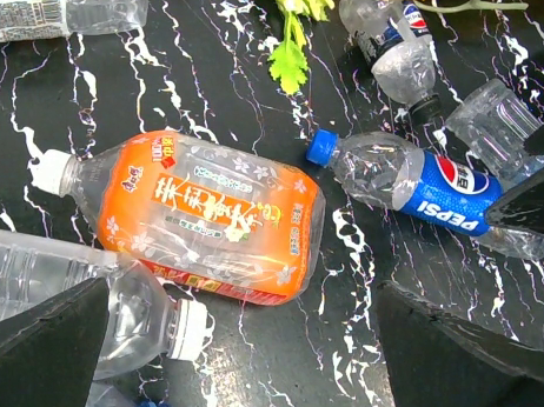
Of the two ends of the x-interval covering the orange bottle at 221,219 and the blue-labelled bottle at 386,172, which, right or left, is set by the blue-labelled bottle at 386,172?
Right
To swap the orange bottle at 221,219 and the blue-labelled bottle at 386,172, which way should someone at the camera slide the orange bottle at 221,219, left or right?
Right
